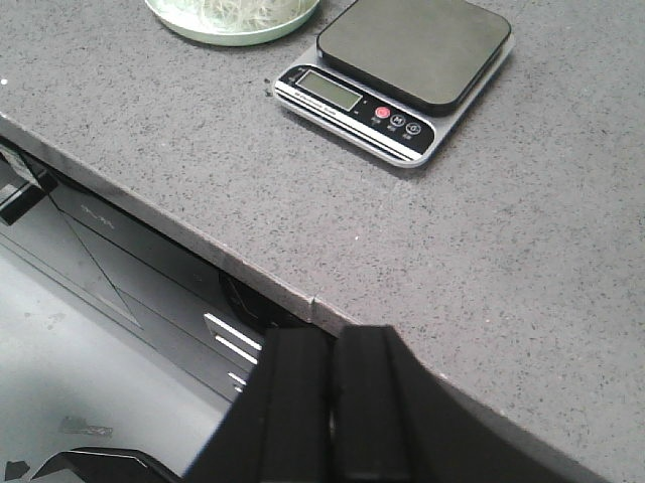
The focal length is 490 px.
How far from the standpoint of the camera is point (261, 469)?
68 mm

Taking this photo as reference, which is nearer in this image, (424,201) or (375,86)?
(424,201)

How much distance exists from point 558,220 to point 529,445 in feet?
0.548

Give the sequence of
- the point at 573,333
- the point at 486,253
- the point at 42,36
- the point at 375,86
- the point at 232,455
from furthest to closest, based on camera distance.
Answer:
the point at 42,36, the point at 375,86, the point at 486,253, the point at 573,333, the point at 232,455

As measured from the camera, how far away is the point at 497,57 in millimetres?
448

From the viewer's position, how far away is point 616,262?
0.363 m

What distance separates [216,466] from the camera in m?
0.068

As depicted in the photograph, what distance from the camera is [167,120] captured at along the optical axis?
0.420 m

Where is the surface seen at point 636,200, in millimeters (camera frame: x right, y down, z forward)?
(250, -23, 395)

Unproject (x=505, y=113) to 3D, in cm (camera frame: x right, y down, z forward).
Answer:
(16.4, -10.3, 44.2)

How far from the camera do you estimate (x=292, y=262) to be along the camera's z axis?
35.2cm

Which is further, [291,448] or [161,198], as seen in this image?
[161,198]

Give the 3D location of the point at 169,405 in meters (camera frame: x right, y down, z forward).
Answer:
(-0.328, 0.385, 1.095)

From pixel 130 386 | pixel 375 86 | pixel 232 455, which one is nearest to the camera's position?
pixel 232 455

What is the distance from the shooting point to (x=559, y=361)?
32.1 centimetres

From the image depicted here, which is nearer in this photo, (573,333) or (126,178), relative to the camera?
(573,333)

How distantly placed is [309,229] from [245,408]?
0.945 feet

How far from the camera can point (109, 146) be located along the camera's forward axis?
1.318 ft

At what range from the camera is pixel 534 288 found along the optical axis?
349 millimetres

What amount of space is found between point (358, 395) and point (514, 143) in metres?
0.387

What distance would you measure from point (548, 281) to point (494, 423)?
0.354 ft

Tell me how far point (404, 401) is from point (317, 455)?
1.7cm

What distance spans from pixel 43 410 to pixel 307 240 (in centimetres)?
100.3
